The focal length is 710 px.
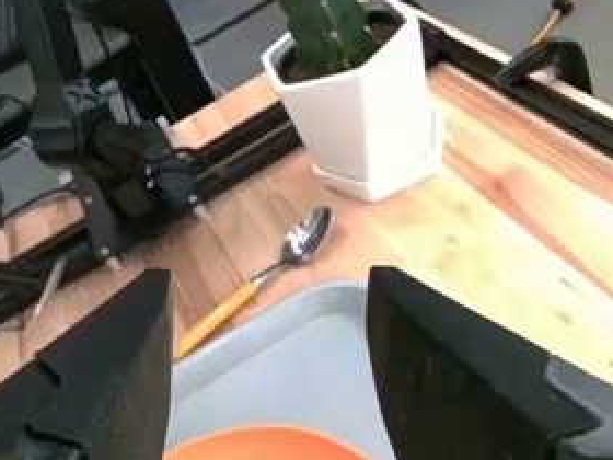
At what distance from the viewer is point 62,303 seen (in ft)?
2.375

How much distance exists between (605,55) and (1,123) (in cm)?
175.5

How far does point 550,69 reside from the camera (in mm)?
691

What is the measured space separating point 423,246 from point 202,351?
20.5 centimetres

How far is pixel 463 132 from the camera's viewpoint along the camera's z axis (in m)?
0.698

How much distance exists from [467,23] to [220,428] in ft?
7.250

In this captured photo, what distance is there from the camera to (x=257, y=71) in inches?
106.85

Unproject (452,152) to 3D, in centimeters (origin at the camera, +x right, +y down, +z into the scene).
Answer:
(13.4, -7.4, 68.4)

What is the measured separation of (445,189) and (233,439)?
0.292 metres

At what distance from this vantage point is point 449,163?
0.676 m

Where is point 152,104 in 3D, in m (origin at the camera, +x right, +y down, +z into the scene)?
(-0.244, -0.199, 1.083)

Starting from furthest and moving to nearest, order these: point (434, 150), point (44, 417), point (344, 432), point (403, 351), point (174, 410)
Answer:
point (434, 150)
point (174, 410)
point (344, 432)
point (403, 351)
point (44, 417)

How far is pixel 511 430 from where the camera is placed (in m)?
0.070

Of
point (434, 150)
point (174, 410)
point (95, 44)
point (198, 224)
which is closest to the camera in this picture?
point (174, 410)

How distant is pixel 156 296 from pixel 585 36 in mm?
2355

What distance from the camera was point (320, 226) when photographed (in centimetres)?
66.0

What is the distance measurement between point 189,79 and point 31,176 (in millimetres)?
303

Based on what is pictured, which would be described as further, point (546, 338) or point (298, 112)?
point (298, 112)

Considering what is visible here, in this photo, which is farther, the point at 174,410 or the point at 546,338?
the point at 174,410

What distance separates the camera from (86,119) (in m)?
0.649

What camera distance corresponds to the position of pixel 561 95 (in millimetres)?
666

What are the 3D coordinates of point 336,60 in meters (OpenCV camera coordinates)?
(0.024, -0.145, 0.602)

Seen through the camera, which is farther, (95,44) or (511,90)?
(95,44)
